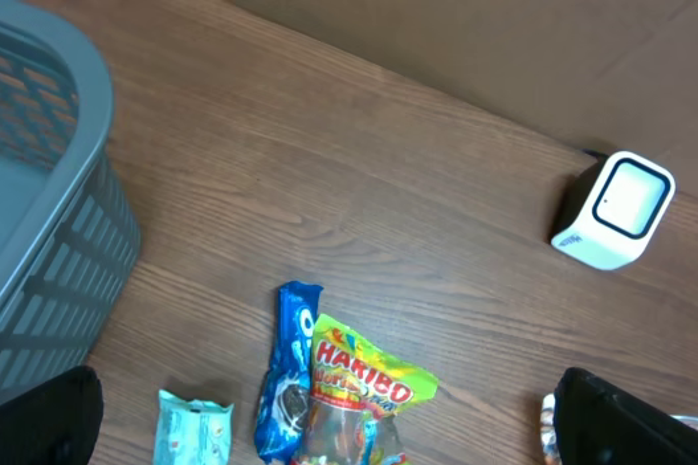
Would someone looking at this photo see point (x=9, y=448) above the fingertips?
No
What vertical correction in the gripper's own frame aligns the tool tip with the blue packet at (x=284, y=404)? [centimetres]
27.3 centimeters down
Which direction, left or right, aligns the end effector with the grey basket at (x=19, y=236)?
Left
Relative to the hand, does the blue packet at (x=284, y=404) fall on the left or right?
Left
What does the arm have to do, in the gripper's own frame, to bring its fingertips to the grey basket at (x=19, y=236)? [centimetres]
15.6 centimeters left, 2.2 centimeters down, 12.7 centimeters forward
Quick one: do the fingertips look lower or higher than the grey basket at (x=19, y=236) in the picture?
Lower
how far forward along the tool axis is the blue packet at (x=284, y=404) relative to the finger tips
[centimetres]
Around 25.1 centimeters
